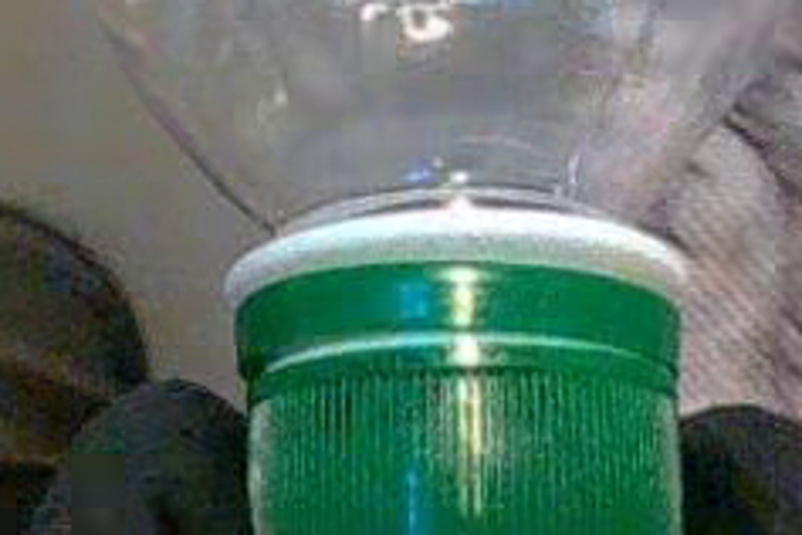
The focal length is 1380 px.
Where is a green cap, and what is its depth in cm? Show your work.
Position in the image: (465, 421)
Opposite edges: (252, 430), (675, 430)
Size in the image = 675 - 252 = 423 px
Real size ≈ 2.5 cm
Distance = focal length · real size / size in the image = 1380 · 2.5 / 423 = 8.2 cm
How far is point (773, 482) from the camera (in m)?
0.08
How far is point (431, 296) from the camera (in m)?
0.08
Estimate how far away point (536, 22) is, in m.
0.10
